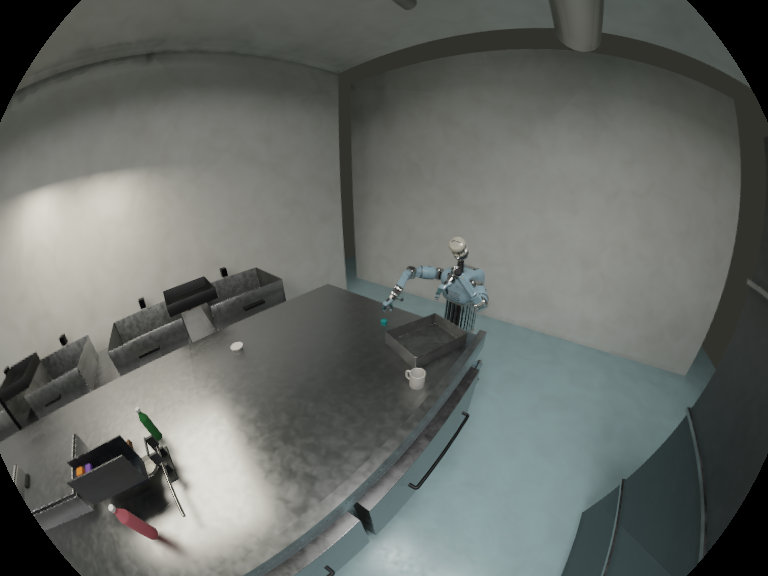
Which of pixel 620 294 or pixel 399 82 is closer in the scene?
pixel 620 294

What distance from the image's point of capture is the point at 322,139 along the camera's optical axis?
3.60 metres

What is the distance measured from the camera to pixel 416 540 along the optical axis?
1103mm

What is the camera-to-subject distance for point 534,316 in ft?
11.18

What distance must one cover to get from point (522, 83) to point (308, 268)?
444.7cm

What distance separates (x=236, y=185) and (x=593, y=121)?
4.80 metres

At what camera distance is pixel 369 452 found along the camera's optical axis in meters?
0.99

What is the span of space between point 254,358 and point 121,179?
8.670 ft

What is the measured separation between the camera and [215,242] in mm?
2755

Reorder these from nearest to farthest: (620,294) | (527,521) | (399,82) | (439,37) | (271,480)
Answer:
(271,480) < (527,521) < (439,37) < (620,294) < (399,82)

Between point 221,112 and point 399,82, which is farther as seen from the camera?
point 399,82

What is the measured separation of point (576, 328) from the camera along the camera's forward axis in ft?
9.80

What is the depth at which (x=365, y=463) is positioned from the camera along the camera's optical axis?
892mm

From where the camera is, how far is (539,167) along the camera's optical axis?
8.786 feet

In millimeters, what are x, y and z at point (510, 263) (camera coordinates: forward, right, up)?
(3428, 1887, 366)

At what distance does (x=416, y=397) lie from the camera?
1.31m

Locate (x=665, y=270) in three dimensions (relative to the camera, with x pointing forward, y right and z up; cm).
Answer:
(183.6, 377.5, 23.5)

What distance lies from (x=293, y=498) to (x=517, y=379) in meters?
2.68

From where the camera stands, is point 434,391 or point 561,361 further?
point 561,361

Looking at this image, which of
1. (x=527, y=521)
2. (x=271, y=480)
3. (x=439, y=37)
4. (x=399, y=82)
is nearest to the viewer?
(x=271, y=480)

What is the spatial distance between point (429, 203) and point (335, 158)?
180.6 centimetres

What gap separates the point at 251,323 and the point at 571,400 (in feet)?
11.32

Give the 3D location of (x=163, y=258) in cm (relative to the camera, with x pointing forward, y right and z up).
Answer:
(221.8, -267.3, 35.8)
